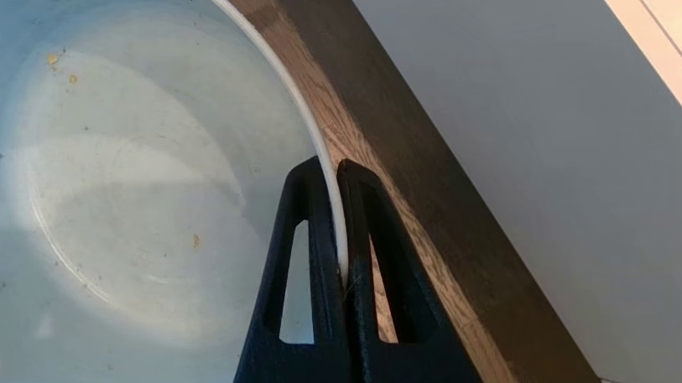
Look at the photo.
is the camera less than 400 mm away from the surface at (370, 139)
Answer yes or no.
No.
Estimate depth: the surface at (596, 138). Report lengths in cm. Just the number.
38.8
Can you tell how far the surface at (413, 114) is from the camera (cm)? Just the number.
73.7
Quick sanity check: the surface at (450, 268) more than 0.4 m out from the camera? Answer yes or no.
Yes.
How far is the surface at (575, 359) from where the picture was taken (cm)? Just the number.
70.0
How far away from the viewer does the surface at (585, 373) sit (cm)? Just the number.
69.9
